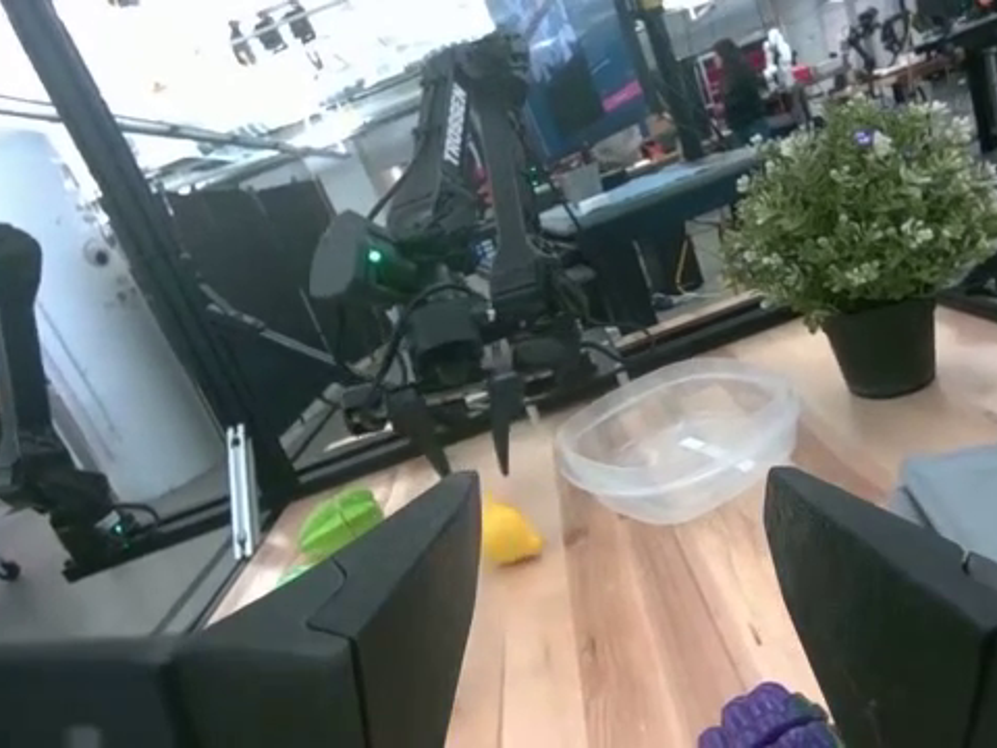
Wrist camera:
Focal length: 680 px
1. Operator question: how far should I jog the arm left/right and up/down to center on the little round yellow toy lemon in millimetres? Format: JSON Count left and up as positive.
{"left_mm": 48, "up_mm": -219}
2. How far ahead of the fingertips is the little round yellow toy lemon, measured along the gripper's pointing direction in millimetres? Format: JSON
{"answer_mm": 313}
